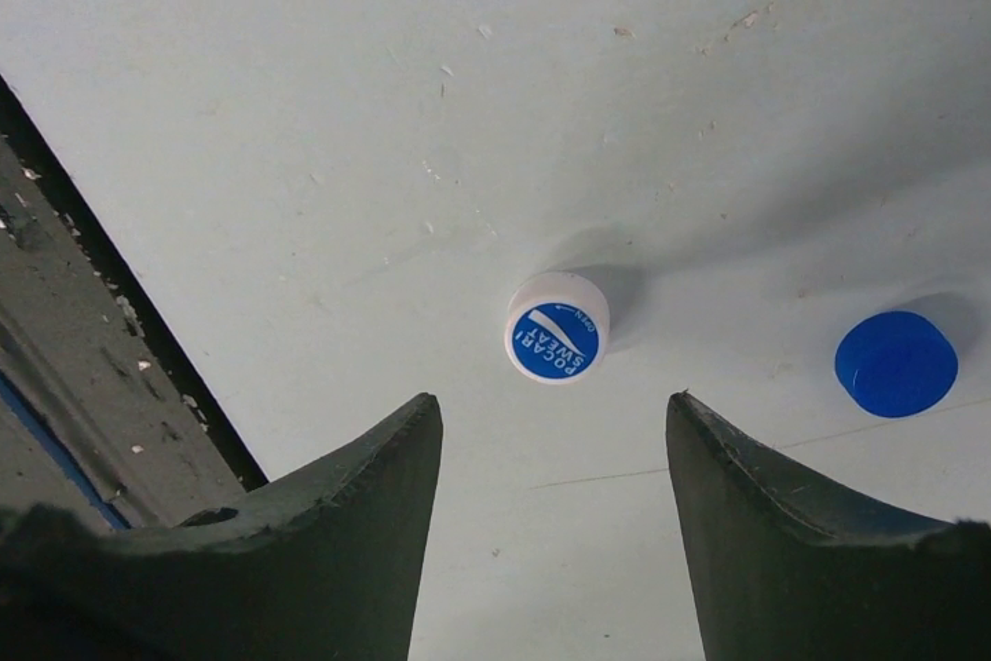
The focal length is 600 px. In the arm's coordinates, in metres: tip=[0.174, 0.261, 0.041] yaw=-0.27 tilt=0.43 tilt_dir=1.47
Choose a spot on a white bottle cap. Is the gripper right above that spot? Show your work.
White bottle cap: pixel (559, 309)
Spot straight below the gripper: (557, 362)
Gap right in the picture ~ 0.001 m
Gap up in the picture ~ 0.016 m
Picture right, in the arm's axes = (cos(yaw), sin(yaw)) = (cos(-0.27), sin(-0.27)) = (0.964, -0.267)
Picture up, in the arm's axes = (-sin(yaw), cos(yaw)) = (0.267, 0.964)
Move = gap right * picture right + gap up * picture up = 0.001 * (0.964, -0.267) + 0.016 * (0.267, 0.964) = (0.005, 0.015) m
Goal = tip + move = (0.174, 0.261) + (0.005, 0.015) = (0.179, 0.276) m
Length of the move = sqrt(0.005**2 + 0.015**2) = 0.016 m
Lined up (within 0.02 m)? 0.016 < 0.02, so yes
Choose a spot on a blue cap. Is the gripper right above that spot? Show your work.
Blue cap: pixel (895, 365)
Spot straight below the gripper: (557, 362)
Gap right in the picture ~ 0.096 m
Gap up in the picture ~ -0.002 m
Picture right, in the arm's axes = (cos(yaw), sin(yaw)) = (cos(-0.27), sin(-0.27)) = (0.964, -0.267)
Picture up, in the arm's axes = (-sin(yaw), cos(yaw)) = (0.267, 0.964)
Move = gap right * picture right + gap up * picture up = 0.096 * (0.964, -0.267) + (-0.002) * (0.267, 0.964) = (0.092, -0.028) m
Goal = tip + move = (0.174, 0.261) + (0.092, -0.028) = (0.266, 0.233) m
Length of the move = sqrt(0.092**2 + (-0.028)**2) = 0.096 m
Lined up (within 0.02 m)? 0.096 >= 0.02, so no
